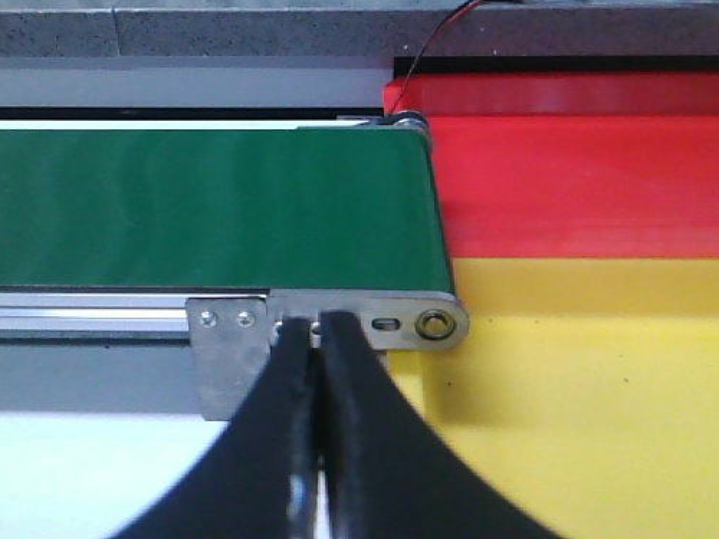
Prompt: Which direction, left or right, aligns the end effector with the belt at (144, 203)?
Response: left

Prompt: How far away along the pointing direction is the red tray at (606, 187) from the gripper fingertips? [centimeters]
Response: roughly 33.5 cm

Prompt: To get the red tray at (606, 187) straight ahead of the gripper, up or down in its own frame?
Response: down

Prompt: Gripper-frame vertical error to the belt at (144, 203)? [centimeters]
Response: down 6.5 cm

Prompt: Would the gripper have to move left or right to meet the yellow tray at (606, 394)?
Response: right

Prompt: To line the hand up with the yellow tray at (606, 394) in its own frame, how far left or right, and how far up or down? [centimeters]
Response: right 12.8 cm; down 13.0 cm

